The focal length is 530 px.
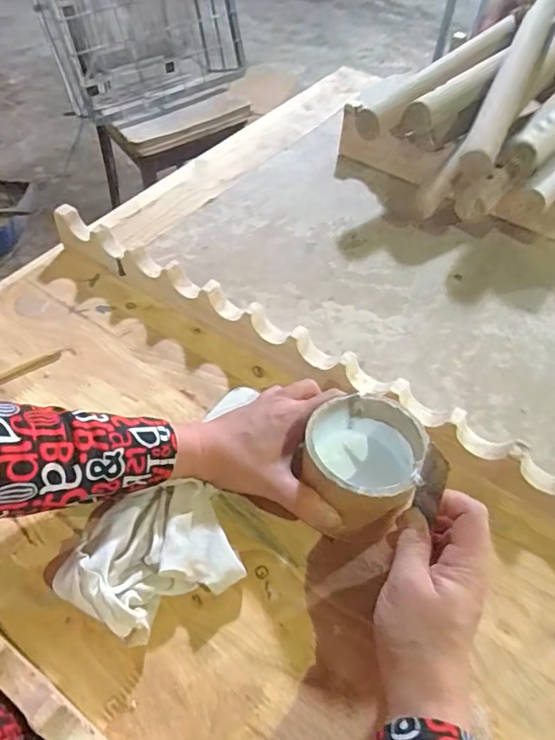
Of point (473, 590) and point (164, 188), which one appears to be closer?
point (473, 590)

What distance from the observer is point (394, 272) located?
65.4 cm

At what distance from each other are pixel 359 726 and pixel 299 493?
0.150m

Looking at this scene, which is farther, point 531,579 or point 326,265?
point 326,265

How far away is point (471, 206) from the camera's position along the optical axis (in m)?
0.635

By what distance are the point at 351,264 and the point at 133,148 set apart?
55.31 inches

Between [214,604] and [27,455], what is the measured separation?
16.6 cm

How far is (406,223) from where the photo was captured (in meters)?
0.708

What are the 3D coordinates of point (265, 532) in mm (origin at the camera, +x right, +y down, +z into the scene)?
(-10, 126, 406)

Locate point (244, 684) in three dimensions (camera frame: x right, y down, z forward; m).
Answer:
(-0.022, 0.206, 0.335)

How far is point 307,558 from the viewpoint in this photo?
393mm

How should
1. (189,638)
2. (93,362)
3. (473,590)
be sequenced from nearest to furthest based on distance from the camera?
(473,590) → (189,638) → (93,362)

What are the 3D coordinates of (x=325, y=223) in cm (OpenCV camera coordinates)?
(6.0, -18.8, 70.6)

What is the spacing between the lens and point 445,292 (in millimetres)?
630

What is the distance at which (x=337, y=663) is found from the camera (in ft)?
1.144

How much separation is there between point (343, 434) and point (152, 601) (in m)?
0.191

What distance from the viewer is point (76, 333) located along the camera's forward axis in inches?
20.81

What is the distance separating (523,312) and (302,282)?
0.814 ft

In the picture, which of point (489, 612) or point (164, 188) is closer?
point (489, 612)

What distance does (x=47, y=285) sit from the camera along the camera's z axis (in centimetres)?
57.4

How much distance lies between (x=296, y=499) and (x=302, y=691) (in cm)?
12.4

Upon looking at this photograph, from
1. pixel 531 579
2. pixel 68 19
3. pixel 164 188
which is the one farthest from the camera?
pixel 68 19

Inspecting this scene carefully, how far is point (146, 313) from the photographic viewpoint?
558 millimetres
